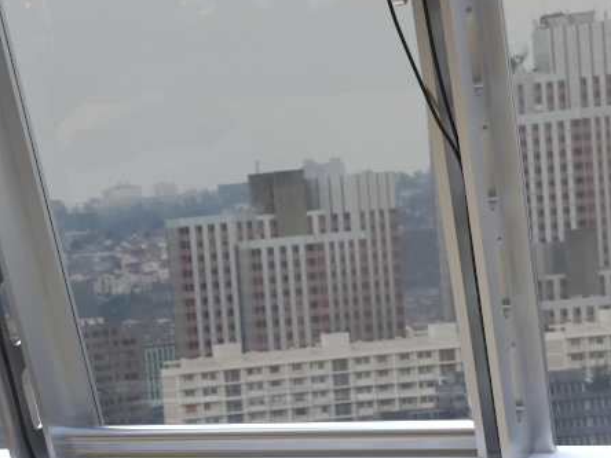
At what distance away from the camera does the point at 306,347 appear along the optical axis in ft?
12.1

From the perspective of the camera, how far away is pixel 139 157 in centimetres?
367

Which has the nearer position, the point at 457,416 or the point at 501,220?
the point at 501,220

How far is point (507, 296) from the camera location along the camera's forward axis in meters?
3.35

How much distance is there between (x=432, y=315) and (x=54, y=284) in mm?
1208

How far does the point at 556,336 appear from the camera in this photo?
3427 mm

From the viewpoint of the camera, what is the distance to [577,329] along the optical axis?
11.2 ft

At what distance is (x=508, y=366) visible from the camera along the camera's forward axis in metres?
3.27

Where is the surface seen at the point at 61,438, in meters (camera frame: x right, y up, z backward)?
(-0.79, -0.67, -3.86)

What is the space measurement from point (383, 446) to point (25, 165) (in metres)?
1.39

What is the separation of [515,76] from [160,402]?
4.97 ft

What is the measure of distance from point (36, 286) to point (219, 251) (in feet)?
2.02

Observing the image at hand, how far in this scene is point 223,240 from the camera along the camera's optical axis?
12.0ft

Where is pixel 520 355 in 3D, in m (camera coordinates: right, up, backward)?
(0.59, -0.35, -3.43)

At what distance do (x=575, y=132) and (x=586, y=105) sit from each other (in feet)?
0.24

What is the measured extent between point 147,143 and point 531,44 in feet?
3.72

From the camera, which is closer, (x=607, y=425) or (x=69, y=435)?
(x=607, y=425)

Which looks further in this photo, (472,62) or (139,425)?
(139,425)

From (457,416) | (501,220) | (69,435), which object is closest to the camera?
(501,220)

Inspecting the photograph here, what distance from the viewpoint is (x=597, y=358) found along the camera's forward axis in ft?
11.2

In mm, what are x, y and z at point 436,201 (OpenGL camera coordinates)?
(354, 72, -3422)

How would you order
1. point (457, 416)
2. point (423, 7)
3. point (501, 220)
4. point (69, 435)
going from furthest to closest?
point (69, 435), point (457, 416), point (501, 220), point (423, 7)

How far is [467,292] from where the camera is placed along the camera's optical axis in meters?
3.26
